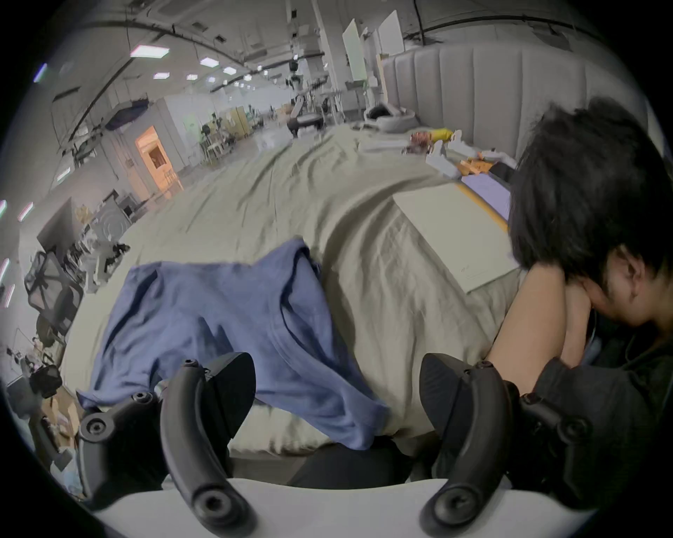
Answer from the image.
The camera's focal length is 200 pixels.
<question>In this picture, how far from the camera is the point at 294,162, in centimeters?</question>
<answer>56.0 cm</answer>
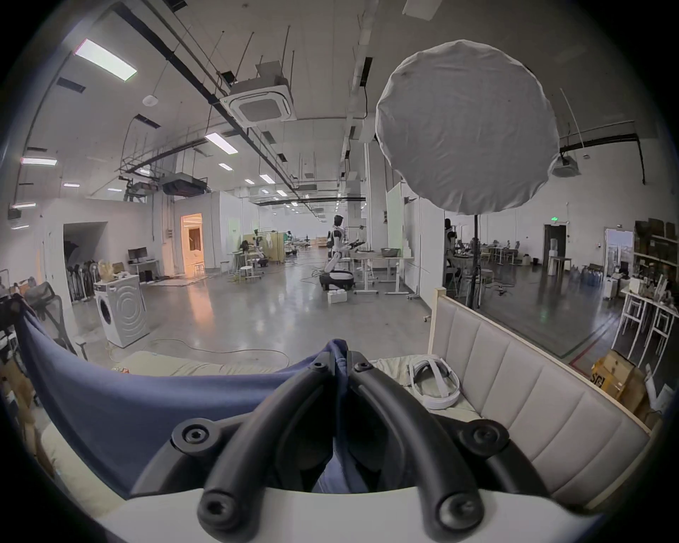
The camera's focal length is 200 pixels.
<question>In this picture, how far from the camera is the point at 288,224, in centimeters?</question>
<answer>732.0 cm</answer>
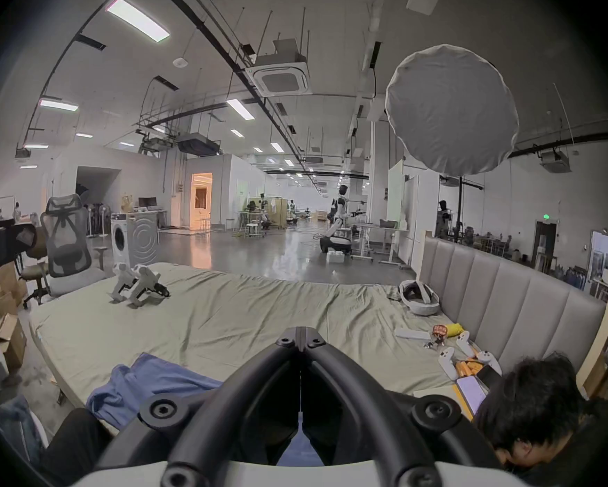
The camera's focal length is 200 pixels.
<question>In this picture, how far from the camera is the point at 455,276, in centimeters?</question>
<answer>74.7 cm</answer>
